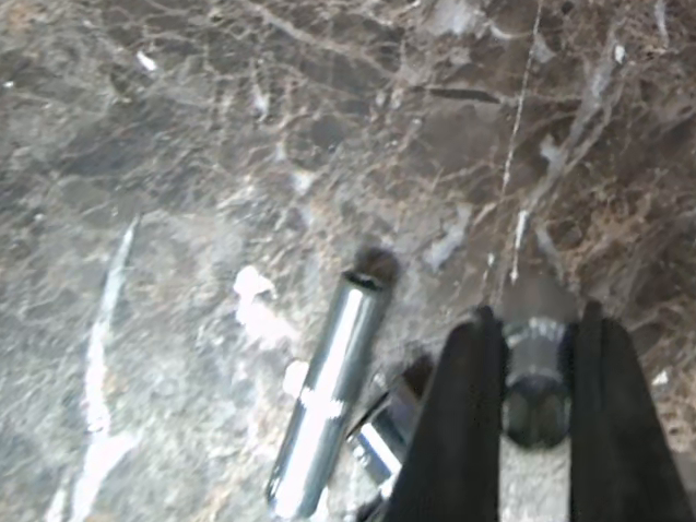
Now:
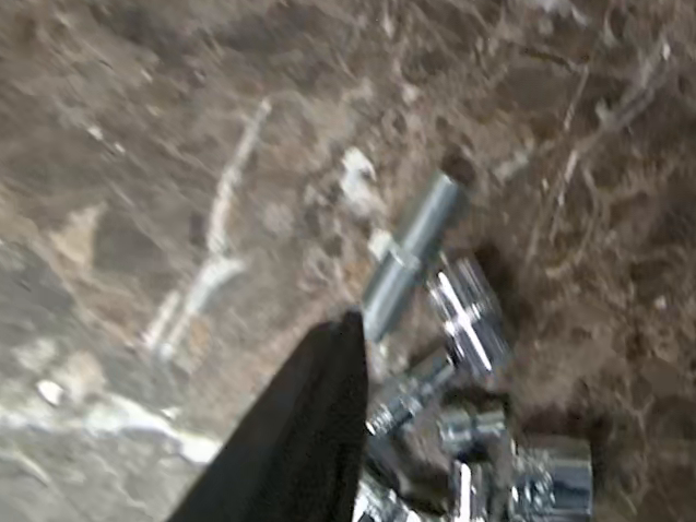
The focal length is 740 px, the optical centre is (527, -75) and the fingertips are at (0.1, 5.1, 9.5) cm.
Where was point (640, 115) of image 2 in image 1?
[598, 143]
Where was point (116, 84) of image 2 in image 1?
out of view
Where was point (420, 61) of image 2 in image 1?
[308, 137]
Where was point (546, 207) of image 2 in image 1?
[496, 289]
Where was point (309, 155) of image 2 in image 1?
[192, 287]
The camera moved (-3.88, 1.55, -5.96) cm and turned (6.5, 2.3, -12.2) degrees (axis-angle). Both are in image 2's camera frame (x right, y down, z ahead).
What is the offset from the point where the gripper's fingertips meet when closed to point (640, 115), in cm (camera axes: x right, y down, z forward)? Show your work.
In image 1: (598, 143)
Lens distortion: small
Without the rotation = (598, 143) rotated by (-6.5, -2.3, 12.2) degrees = (512, 244)
Parallax in y = 244 - 115 = 129 px
Pixels from centre = 244 - (-75) = 319 px
Depth = (focal length * move down - pixels from centre * move ahead) / parallax = (740 * 1.55 - 319 * (-5.96)) / 129 = (1147 - (-1901.24)) / 129 = 3048.24 / 129 = 23.6 cm
Right of the camera ~ 3.6 cm
Down from the camera ~ 5.6 cm
From the fingertips = (right, down, depth) - fingertips = (3.6, 5.6, 23.6) - (0.1, 5.1, 9.5) = (3.5, 0.5, 14.1) cm
Is that point where the fingertips would close? no
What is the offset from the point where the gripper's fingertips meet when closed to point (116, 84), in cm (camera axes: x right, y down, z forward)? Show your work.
In image 1: out of view, so can't triangulate
Depth ~ 22.5 cm
Right of the camera ~ -12.5 cm
Down from the camera ~ 4.5 cm
From the fingertips = (right, down, depth) - fingertips = (-12.5, 4.5, 22.5) - (0.1, 5.1, 9.5) = (-12.6, -0.6, 13.0) cm
Is that point where the fingertips would close? no
